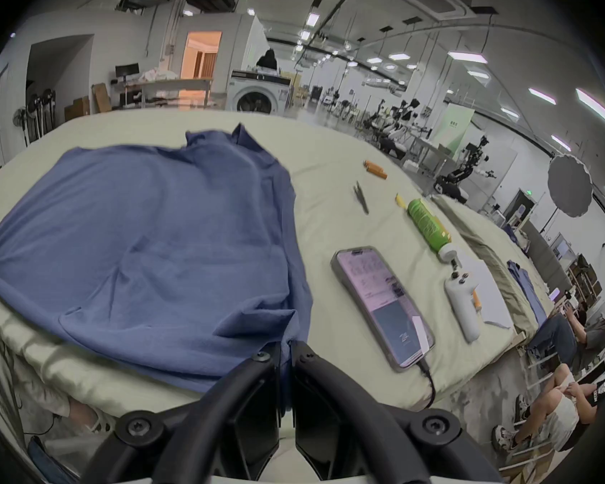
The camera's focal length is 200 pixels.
point 413,192 vs point 444,168 nearer: point 413,192
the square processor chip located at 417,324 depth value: no square processor chip in view
pixel of the green bottle: 428,226
white controller position in the image: 462,306
